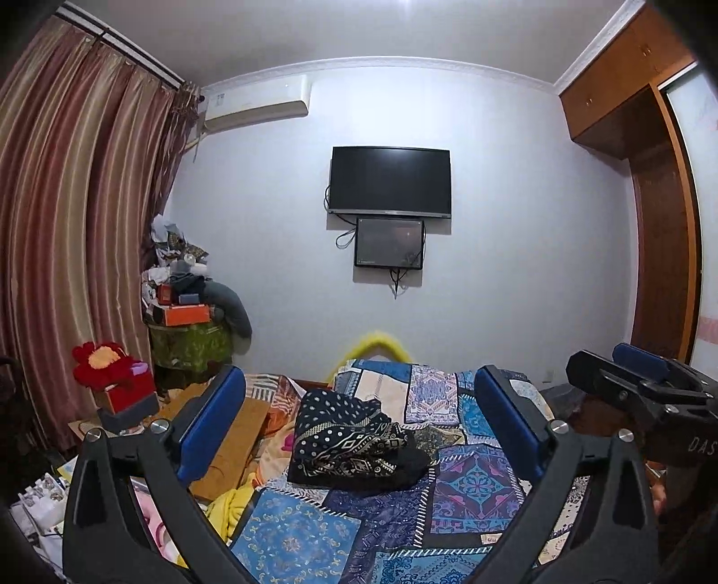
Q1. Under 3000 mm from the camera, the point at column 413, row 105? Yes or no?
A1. yes

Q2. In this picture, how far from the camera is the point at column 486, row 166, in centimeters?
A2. I'd say 153.9 cm.

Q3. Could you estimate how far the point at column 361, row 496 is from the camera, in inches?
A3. Depth: 16.9 in.

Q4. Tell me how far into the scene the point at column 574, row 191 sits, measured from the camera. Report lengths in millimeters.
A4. Roughly 1468 mm from the viewpoint.

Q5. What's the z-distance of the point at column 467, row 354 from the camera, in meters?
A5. 1.654 m.

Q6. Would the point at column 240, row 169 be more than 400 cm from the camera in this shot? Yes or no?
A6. no

